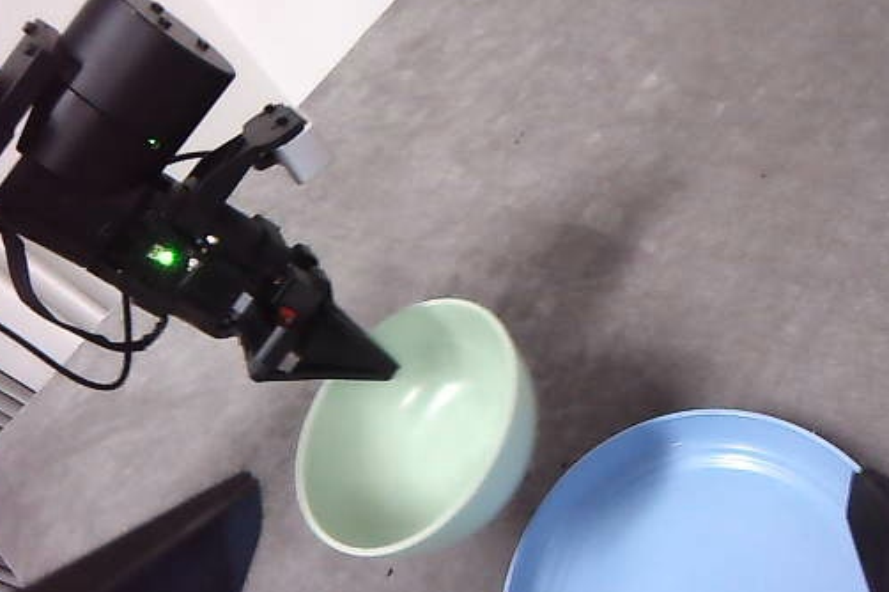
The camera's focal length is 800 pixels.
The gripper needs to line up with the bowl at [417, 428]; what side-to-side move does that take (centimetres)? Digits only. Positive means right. -7.8
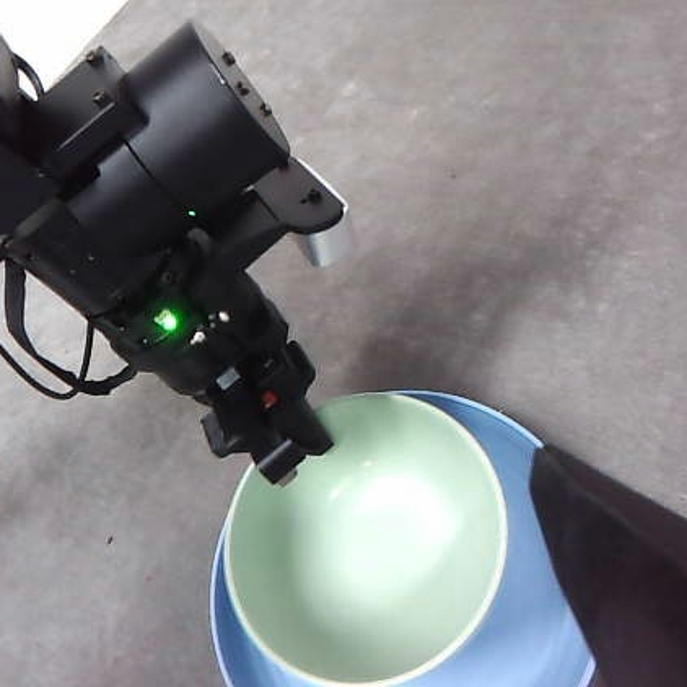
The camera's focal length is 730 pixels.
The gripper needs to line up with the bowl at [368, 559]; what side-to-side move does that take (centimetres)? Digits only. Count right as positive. +5.7
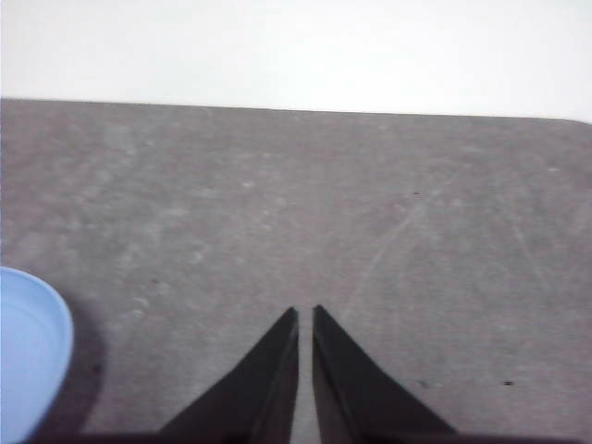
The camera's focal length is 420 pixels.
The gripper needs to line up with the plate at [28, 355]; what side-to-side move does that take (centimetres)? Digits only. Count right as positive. -17.0
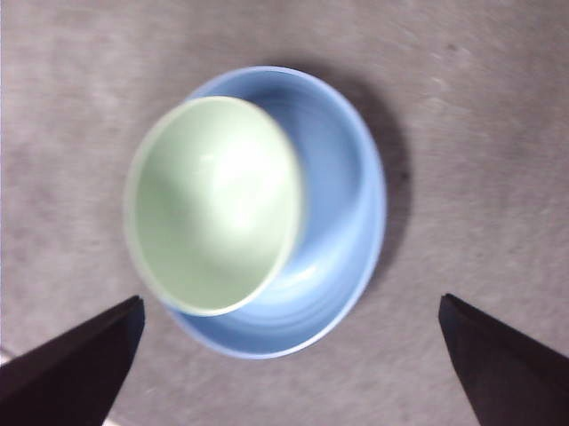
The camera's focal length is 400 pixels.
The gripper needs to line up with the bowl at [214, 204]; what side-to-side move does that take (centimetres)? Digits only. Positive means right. -6.1
